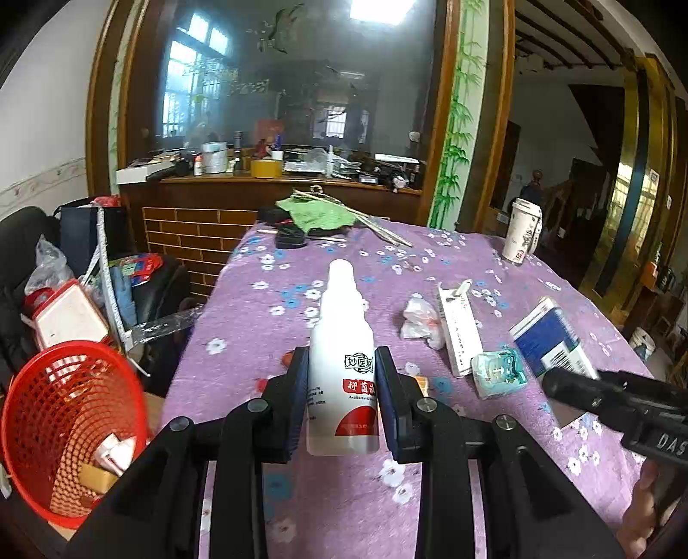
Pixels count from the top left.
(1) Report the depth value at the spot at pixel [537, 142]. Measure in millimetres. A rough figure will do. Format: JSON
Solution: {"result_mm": 3254}
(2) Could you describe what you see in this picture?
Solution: A white bottle with a red label is between black gripper fingers over a table with a purple flowered cloth, with small packages on it, a red basket to the left and a cluttered ledge below a large window behind.
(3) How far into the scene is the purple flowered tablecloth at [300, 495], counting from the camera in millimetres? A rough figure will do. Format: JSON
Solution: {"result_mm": 157}
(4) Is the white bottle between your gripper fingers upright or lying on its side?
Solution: The white bottle is upright.
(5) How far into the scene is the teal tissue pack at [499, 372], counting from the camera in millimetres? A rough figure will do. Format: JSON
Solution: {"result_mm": 260}
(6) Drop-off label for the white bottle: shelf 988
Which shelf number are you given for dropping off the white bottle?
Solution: Shelf 988
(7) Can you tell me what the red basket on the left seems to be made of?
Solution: Red plastic
